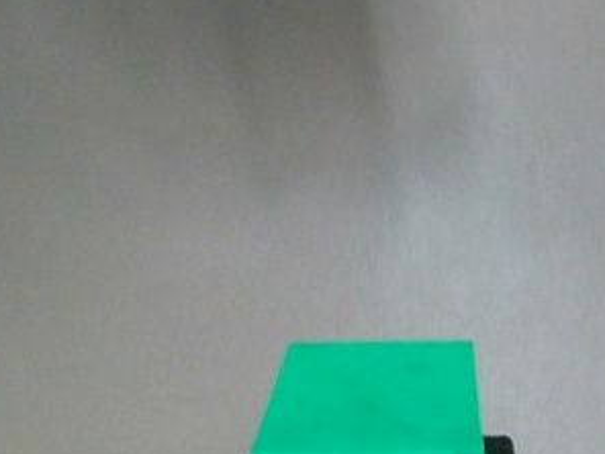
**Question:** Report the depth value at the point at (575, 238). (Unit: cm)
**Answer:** Somewhere near 30.3 centimetres.

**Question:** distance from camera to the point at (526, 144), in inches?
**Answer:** Approximately 11.7 inches.

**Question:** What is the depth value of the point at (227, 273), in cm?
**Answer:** Maybe 32.2 centimetres.

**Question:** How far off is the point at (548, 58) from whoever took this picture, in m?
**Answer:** 0.288 metres, roughly.

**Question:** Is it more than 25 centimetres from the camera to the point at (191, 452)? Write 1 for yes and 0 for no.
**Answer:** 1

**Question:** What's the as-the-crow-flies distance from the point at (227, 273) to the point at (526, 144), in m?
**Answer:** About 0.128 metres apart.

